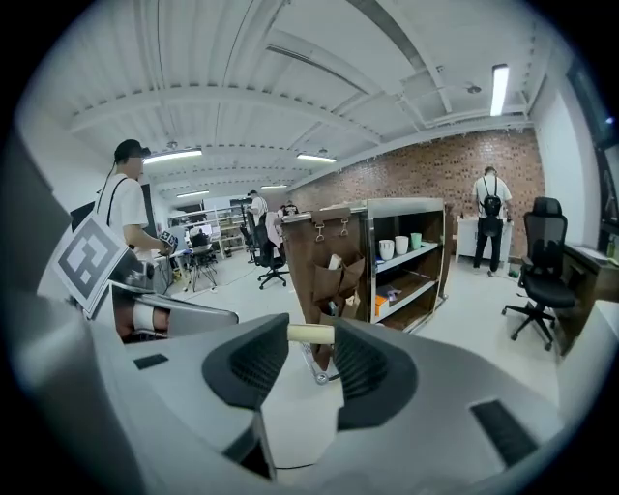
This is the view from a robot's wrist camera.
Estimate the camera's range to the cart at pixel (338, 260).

approx. 0.46 m

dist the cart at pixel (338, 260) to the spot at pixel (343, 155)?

approx. 4.67 m

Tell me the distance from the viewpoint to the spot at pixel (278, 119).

approx. 2.15 m

